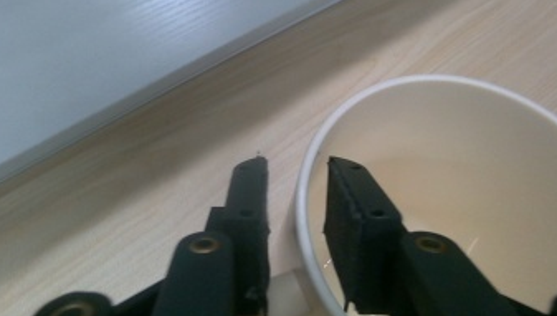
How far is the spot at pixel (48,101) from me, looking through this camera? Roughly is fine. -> That's 18 cm.
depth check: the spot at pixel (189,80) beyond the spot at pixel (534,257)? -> Yes
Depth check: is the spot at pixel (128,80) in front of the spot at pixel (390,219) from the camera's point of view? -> No
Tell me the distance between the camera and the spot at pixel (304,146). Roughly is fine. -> Its depth is about 20 cm.
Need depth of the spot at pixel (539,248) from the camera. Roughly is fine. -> Its depth is about 14 cm.
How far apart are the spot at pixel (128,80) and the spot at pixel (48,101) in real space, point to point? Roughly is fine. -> Best guess: 4 cm.
